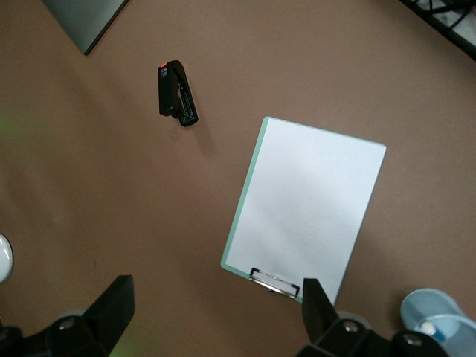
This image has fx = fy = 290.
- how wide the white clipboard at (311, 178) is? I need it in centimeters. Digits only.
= 21.9
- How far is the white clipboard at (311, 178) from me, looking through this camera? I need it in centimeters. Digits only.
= 51.6
